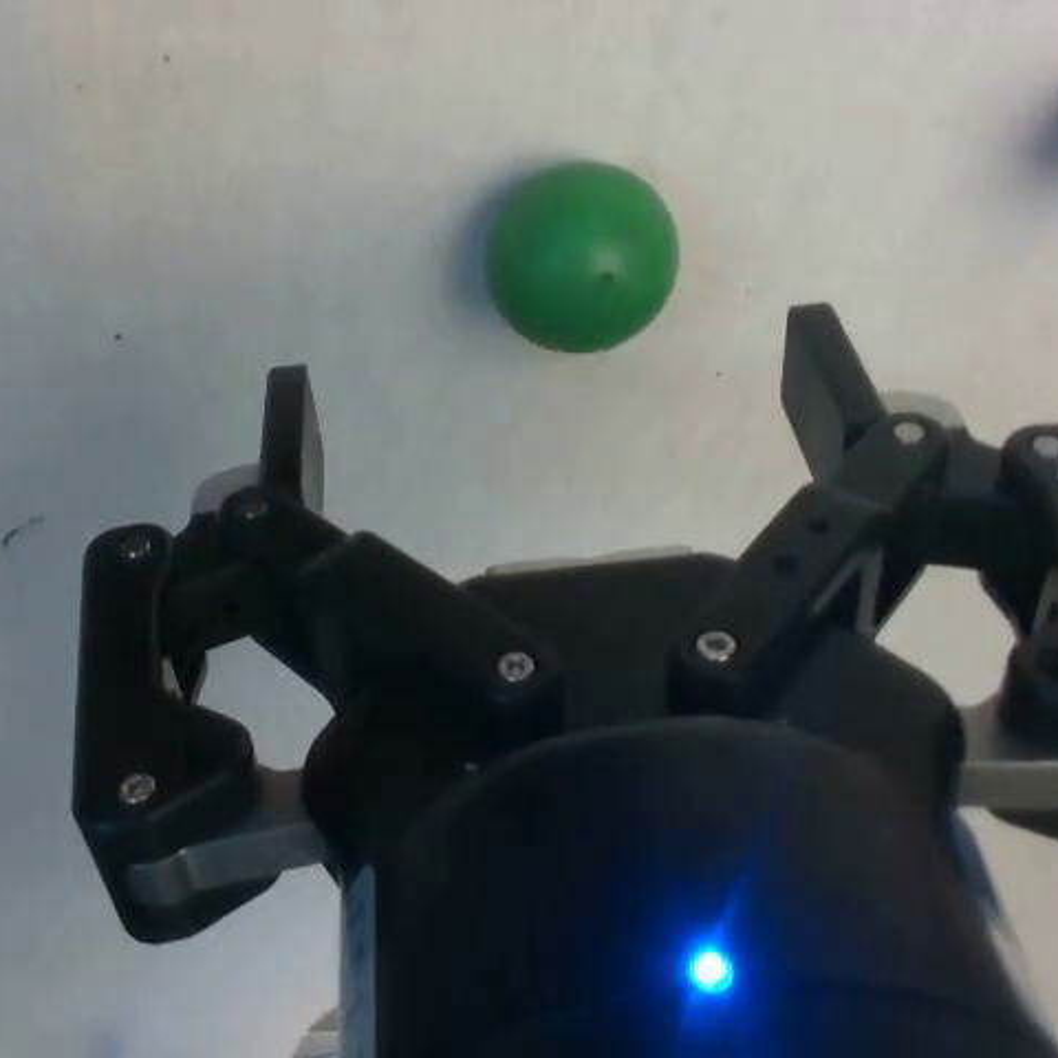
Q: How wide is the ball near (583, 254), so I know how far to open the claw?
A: For the ball near (583, 254), the width is 4.4 cm.
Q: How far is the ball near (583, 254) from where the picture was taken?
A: The z-distance from the camera to the ball near (583, 254) is 29.8 cm.
